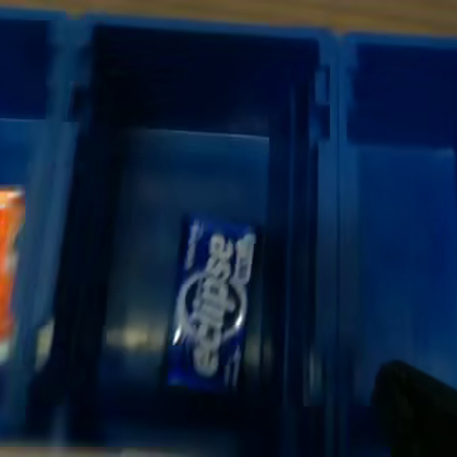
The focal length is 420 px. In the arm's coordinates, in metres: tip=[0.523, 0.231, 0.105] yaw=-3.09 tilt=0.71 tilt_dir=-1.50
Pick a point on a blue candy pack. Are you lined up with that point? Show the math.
Blue candy pack: pixel (213, 301)
Where the gripper would land if lowered straight down: (189, 344)
Offset right in the image ≈ 0.010 m
Offset up in the image ≈ 0.020 m
Image right, in the arm's axes = (cos(yaw), sin(yaw)) = (cos(-3.09), sin(-3.09)) = (-0.999, -0.052)
Image up, in the arm's axes = (-sin(yaw), cos(yaw)) = (0.052, -0.999)
Move = offset right × image right + offset up × image up = 0.010 × (-0.999, -0.052) + 0.020 × (0.052, -0.999) = (-0.009, -0.021) m
Target = tip + move = (0.523, 0.231) + (-0.009, -0.021) = (0.514, 0.210) m
Length of the move = √((-0.009)² + (-0.021)²) = 0.023 m
Lined up (within 0.02 m)? 0.023 ≥ 0.02, so no
